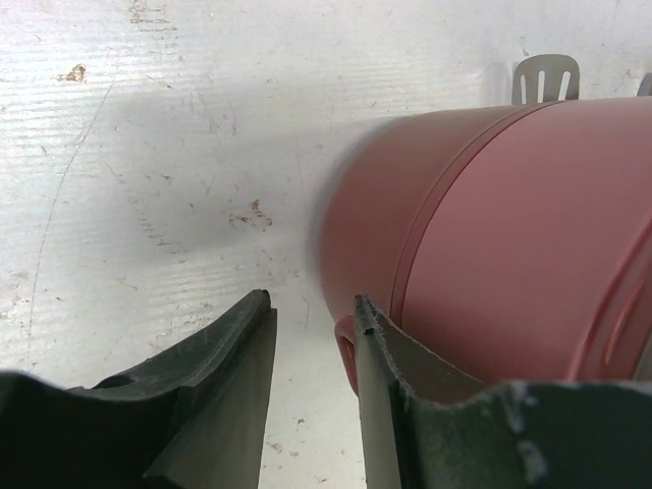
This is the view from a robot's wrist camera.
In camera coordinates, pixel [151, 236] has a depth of 0.204 m.
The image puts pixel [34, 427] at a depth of 0.036 m.
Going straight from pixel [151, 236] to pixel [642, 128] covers 0.188 m.
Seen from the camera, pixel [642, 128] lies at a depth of 0.111 m.
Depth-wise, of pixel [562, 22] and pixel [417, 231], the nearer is pixel [417, 231].
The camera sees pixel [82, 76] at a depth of 0.179 m.
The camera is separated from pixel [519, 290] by 0.111 m.
